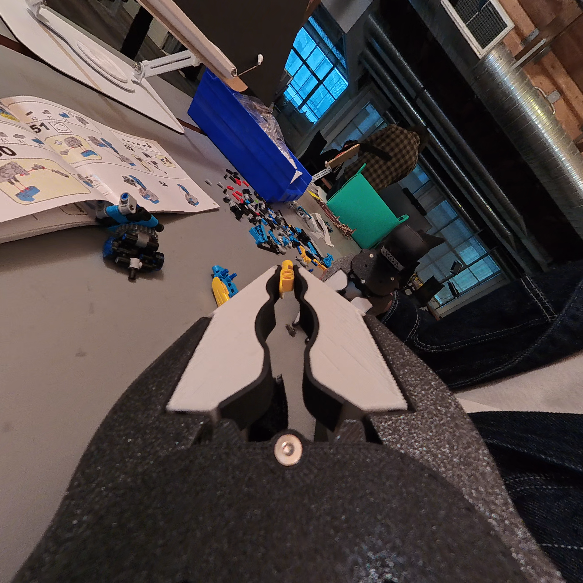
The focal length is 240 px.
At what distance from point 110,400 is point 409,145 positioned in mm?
2034

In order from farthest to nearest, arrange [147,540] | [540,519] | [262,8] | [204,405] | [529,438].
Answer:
1. [262,8]
2. [529,438]
3. [540,519]
4. [204,405]
5. [147,540]

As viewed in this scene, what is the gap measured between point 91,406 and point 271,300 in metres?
0.111

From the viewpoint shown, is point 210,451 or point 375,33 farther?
point 375,33

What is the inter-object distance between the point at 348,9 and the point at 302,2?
19.104ft

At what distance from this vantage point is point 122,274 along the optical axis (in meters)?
0.185

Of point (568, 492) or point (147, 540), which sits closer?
point (147, 540)

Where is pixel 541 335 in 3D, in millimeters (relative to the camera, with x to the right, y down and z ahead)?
(299, 52, 292)

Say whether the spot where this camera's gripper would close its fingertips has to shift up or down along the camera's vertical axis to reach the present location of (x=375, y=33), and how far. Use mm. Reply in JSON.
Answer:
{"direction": "up", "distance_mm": 4608}

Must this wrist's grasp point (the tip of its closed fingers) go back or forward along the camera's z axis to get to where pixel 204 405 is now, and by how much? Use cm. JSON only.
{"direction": "back", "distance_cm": 8.9}

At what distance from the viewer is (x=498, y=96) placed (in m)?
2.720

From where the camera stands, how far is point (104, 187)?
21.2 centimetres

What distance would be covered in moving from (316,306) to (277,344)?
18.5 centimetres

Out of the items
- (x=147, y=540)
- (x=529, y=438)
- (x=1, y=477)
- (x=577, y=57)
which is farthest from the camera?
(x=577, y=57)

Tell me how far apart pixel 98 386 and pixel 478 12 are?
13.490 feet

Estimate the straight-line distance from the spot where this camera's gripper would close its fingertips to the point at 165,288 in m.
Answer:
0.121

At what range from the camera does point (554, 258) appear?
4.117 metres

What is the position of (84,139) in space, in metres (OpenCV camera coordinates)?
(-0.188, -0.138, 0.222)

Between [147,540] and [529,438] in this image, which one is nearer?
[147,540]

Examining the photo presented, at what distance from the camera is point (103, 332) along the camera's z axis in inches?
5.96

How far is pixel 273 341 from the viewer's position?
0.274 meters

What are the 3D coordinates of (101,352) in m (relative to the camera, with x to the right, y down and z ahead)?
(-0.112, 0.036, 0.144)

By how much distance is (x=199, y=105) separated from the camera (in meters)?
0.535

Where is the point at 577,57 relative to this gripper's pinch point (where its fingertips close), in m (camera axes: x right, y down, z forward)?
(3.042, -2.476, 2.448)

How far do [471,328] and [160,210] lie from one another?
439mm

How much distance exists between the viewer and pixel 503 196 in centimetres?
402.3

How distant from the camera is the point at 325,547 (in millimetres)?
40
